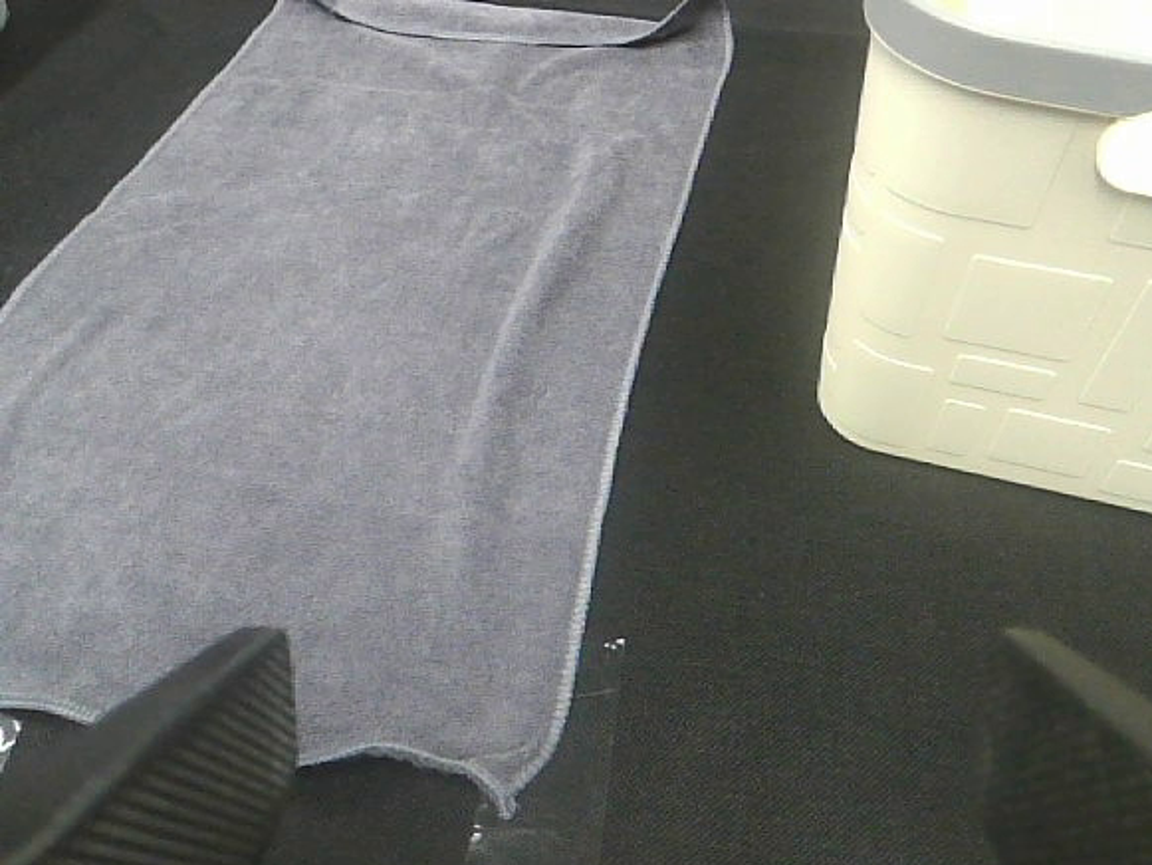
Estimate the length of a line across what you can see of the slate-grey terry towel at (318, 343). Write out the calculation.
Real span ≈ 30.8 cm
Edges: (25, 283), (623, 407)
Span in pixels = sqrt((623 - 25)^2 + (407 - 283)^2) = 611 px
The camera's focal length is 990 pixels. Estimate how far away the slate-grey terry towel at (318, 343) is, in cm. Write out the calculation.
Distance = focal length * real span / span in pixels = 990 * 30.8 / 611 = 49.9 cm
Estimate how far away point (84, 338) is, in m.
0.48
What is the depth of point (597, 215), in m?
0.56
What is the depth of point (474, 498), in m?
0.43
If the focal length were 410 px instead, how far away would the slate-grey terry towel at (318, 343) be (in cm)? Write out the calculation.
Distance = focal length * real span / span in pixels = 410 * 30.8 / 611 = 20.7 cm
